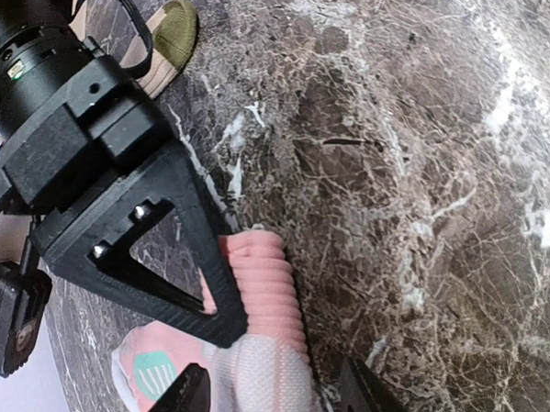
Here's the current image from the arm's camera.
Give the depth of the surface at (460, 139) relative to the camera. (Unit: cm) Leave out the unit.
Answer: 9.7
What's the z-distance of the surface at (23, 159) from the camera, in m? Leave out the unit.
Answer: 0.067
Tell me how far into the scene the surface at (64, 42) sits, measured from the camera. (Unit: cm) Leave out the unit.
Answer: 9.8
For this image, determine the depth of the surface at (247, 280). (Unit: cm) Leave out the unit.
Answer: 11.8
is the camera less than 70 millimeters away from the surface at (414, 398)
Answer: No.
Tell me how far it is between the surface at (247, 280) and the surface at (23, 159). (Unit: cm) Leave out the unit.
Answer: 8.8
